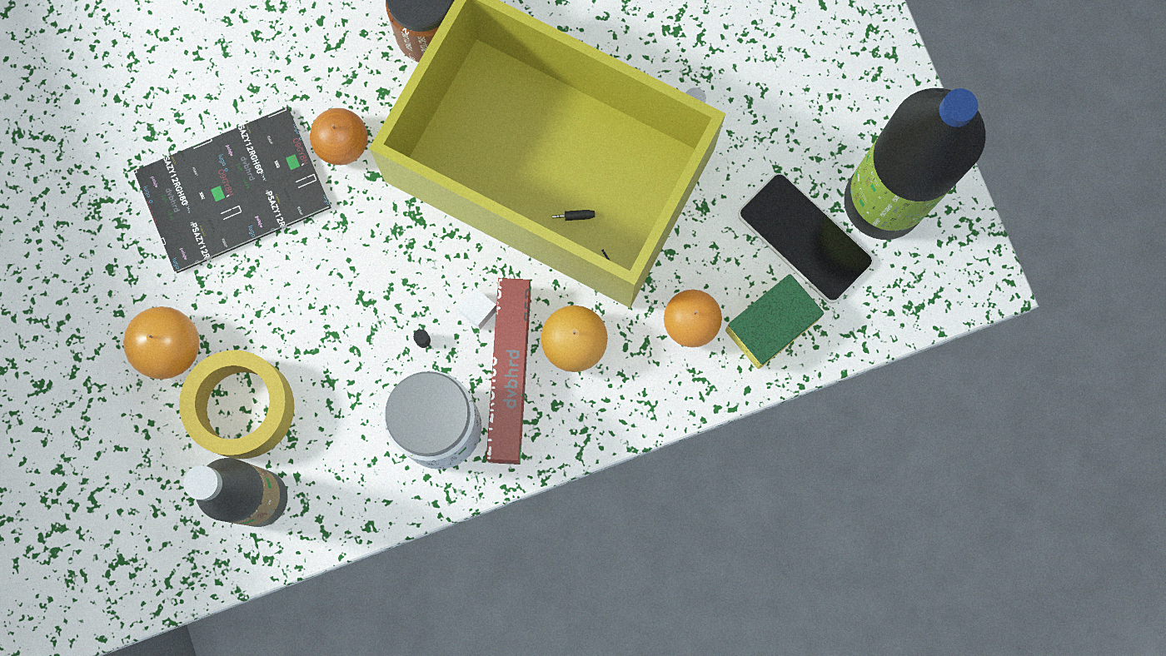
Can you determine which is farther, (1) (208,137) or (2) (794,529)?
(2) (794,529)

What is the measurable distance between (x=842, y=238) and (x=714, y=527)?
0.930 metres

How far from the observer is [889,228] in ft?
4.834

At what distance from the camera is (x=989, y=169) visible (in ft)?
8.029

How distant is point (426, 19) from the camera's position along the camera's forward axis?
4.770ft

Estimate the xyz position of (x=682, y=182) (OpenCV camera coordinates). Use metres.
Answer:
(0.099, -0.145, 1.407)

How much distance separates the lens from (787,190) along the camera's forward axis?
1521mm

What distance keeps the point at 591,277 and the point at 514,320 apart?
3.62 inches

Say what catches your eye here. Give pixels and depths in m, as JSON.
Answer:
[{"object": "cube", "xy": [477, 308], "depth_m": 1.476}, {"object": "cap", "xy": [421, 338], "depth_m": 1.473}]

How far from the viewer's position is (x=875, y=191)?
1.402 m

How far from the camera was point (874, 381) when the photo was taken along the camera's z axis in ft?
7.809

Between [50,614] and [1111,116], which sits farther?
[1111,116]

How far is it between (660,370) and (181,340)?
0.496 m

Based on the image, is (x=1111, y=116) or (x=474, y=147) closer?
(x=474, y=147)

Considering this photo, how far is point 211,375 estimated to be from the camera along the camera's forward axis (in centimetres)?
145.2

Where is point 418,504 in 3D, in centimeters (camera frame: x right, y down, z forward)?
(-17.2, 18.4, 146.8)

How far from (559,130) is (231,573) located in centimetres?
58.4

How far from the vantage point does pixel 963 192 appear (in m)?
1.530
